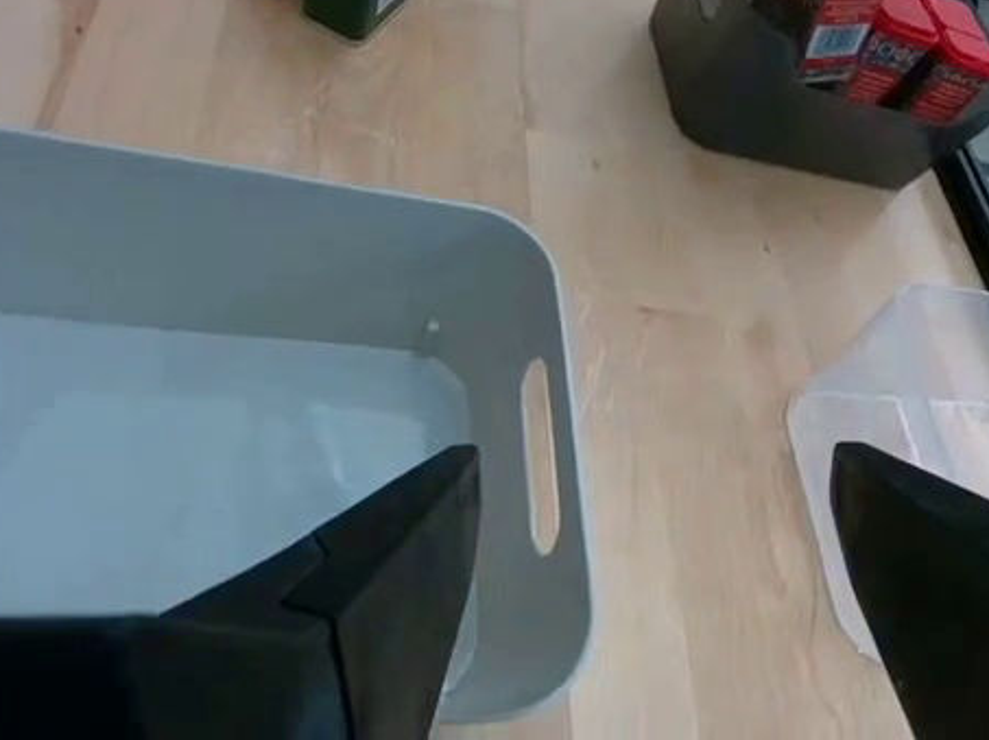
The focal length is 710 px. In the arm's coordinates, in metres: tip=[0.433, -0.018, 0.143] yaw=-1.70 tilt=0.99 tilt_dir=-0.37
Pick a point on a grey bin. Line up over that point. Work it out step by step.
Grey bin: pixel (193, 339)
Where the gripper would land: (463, 649)
Gap right in the image: about -0.104 m
Gap up in the image: about 0.090 m
Image right, in the arm's axes = (cos(yaw), sin(yaw)) = (cos(-1.70), sin(-1.70)) = (-0.129, -0.992)
Image up, in the arm's axes = (-sin(yaw), cos(yaw)) = (0.992, -0.129)
Move = gap right * image right + gap up * image up = -0.104 * (-0.129, -0.992) + 0.090 * (0.992, -0.129) = (0.103, 0.092) m
Target = tip + move = (0.433, -0.018) + (0.103, 0.092) = (0.536, 0.074) m
Distance to move = sqrt(0.103^2 + 0.092^2) = 0.138 m
Lined up to begin with (within 0.02 m)? 0.138 >= 0.02, so no
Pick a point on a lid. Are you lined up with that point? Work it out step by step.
Lid: pixel (907, 20)
Where the gripper would land: (463, 649)
Gap right in the image: about 0.192 m
Gap up in the image: about 0.315 m
Image right, in the arm's axes = (cos(yaw), sin(yaw)) = (cos(-1.70), sin(-1.70)) = (-0.129, -0.992)
Image up, in the arm's axes = (-sin(yaw), cos(yaw)) = (0.992, -0.129)
Move = gap right * image right + gap up * image up = 0.192 * (-0.129, -0.992) + 0.315 * (0.992, -0.129) = (0.288, -0.231) m
Target = tip + move = (0.433, -0.018) + (0.288, -0.231) = (0.721, -0.249) m
Distance to move = sqrt(0.288^2 + (-0.231)^2) = 0.369 m
Lined up (within 0.02 m)? 0.369 >= 0.02, so no
